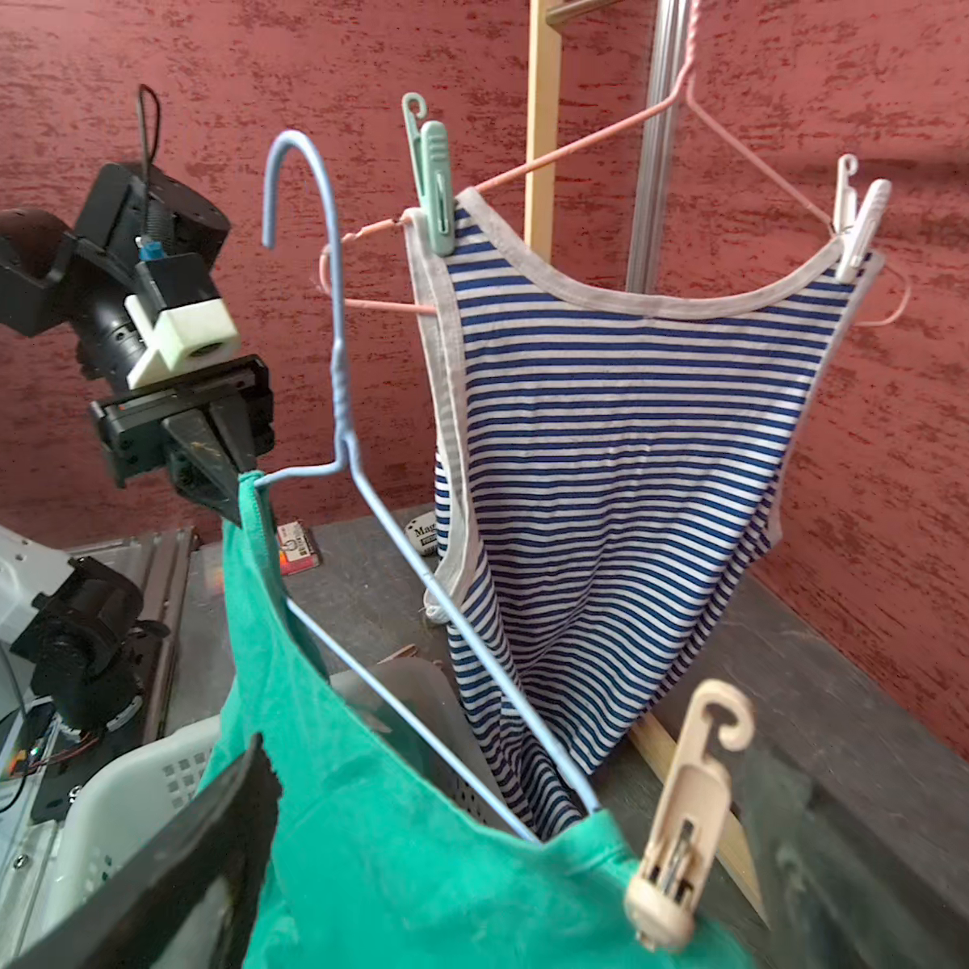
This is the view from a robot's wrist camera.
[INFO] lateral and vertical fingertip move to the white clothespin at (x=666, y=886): right 0.037 m, then down 0.046 m
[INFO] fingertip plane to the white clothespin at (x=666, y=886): 0.010 m
